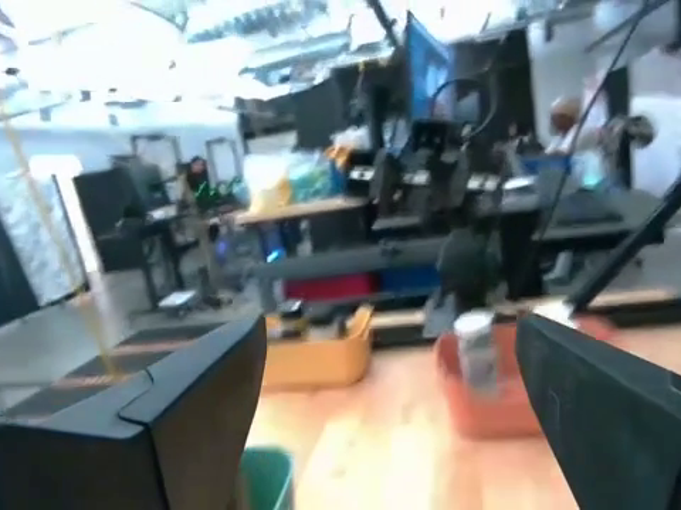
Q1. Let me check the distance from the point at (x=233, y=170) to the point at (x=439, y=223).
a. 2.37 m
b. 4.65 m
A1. b.

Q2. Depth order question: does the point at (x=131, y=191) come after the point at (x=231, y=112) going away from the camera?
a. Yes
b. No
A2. b.

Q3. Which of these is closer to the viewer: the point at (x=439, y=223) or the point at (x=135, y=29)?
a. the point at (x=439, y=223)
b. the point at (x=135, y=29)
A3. a.

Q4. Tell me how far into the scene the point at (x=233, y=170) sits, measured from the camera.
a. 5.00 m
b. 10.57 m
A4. a.

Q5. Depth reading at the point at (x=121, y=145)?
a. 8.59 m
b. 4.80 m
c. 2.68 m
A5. b.

